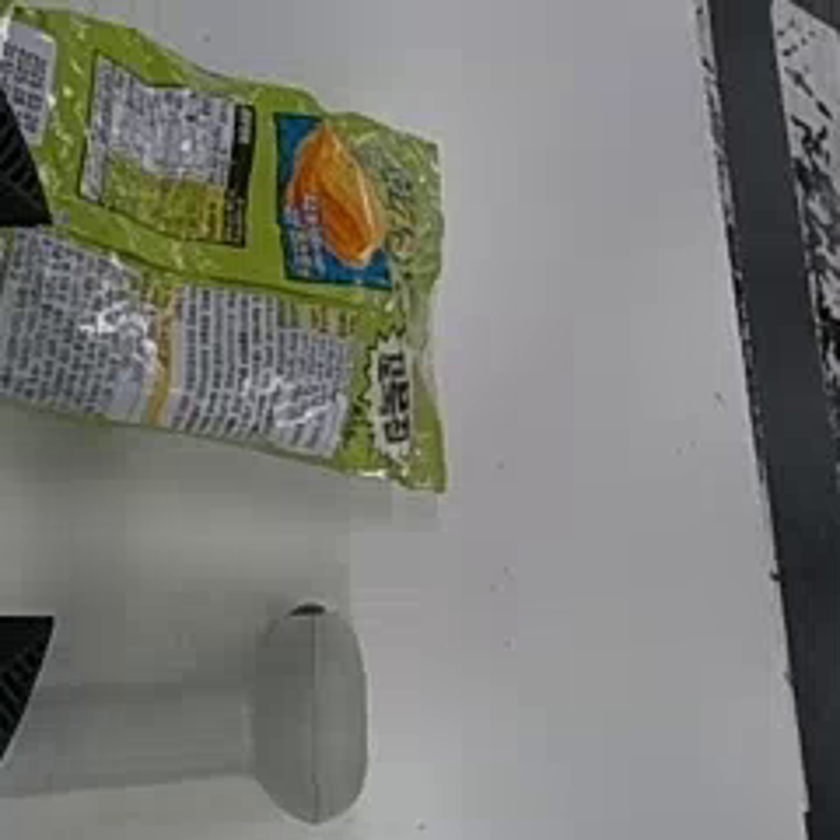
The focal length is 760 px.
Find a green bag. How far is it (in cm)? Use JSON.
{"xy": [211, 306], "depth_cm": 27.4}
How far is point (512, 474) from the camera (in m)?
0.388
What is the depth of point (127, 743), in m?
0.273
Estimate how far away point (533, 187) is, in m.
0.439
